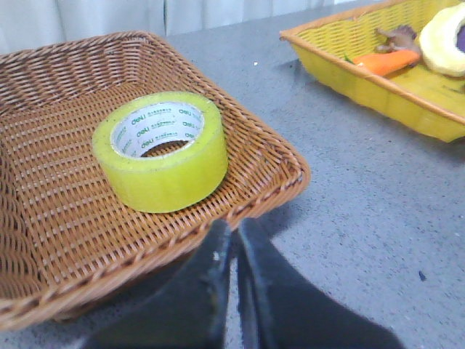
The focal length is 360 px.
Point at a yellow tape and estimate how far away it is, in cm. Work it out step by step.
Position in the image: (162, 183)
Endpoints: (107, 178), (221, 125)
Span in the image = √((221 - 107)² + (178 - 125)²) = 126 px
Physical span ≈ 10.1 cm
Distance = focal length × physical span / span in the image = 360 × 10.1 / 126 = 28.9 cm
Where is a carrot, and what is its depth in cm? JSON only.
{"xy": [381, 65], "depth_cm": 47.9}
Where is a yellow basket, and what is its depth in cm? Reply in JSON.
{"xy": [425, 99], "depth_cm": 36.5}
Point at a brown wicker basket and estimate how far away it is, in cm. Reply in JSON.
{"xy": [73, 245], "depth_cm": 28.0}
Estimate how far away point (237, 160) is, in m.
0.34
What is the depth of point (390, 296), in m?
0.27
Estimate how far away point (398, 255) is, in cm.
29.8
